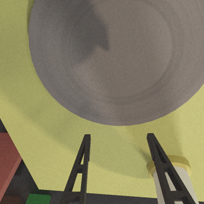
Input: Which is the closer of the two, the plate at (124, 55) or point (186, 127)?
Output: the plate at (124, 55)
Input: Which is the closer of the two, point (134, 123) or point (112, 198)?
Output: point (134, 123)
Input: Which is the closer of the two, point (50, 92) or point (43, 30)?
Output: point (43, 30)
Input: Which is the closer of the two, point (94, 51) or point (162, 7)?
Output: point (162, 7)
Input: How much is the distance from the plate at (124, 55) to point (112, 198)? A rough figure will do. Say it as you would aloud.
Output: two hundred fifty-eight centimetres
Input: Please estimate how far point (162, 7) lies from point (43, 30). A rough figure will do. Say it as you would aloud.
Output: fourteen centimetres
